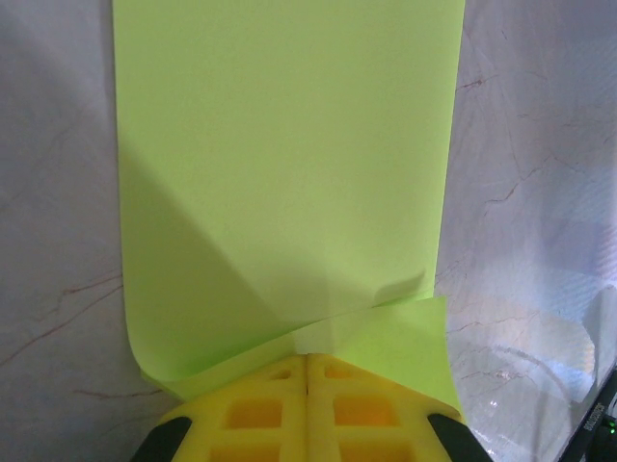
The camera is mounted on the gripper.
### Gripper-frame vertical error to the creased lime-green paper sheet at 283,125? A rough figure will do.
6 centimeters up.

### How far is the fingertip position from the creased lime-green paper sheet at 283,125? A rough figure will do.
About 6 centimeters.

